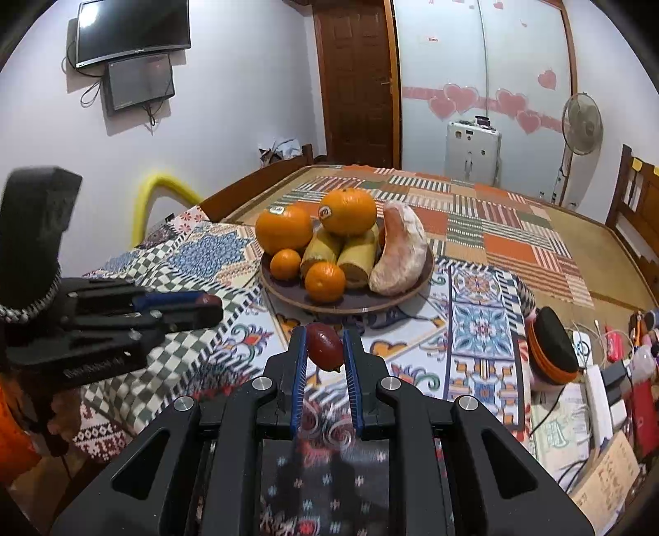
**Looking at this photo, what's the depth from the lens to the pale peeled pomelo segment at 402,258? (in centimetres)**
I'd estimate 23.3 cm.

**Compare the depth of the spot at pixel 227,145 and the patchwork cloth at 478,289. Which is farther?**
The spot at pixel 227,145 is the more distant one.

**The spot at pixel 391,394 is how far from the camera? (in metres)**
That's 0.071 m.

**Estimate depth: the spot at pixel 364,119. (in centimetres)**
It's about 235.1 cm away.

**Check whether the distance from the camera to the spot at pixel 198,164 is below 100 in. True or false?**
True.

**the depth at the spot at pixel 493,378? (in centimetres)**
Somewhere near 16.5 cm.

